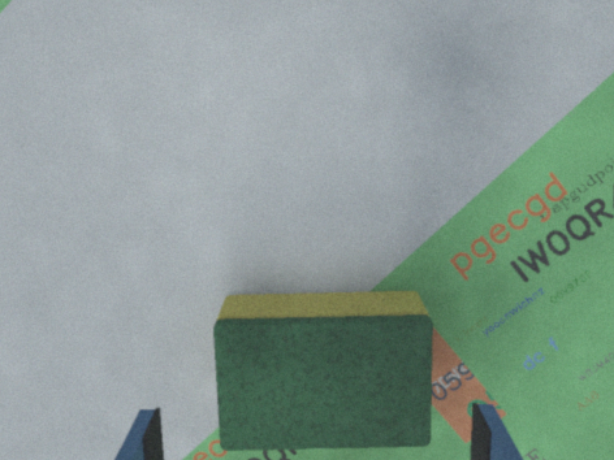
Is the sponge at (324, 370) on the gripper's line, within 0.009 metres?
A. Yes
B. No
B. No
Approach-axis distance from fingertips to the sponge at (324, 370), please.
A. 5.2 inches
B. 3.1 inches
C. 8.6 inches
B. 3.1 inches
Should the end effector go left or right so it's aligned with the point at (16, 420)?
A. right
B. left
B. left
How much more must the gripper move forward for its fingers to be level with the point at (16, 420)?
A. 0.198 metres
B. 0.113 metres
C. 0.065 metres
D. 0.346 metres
B. 0.113 metres
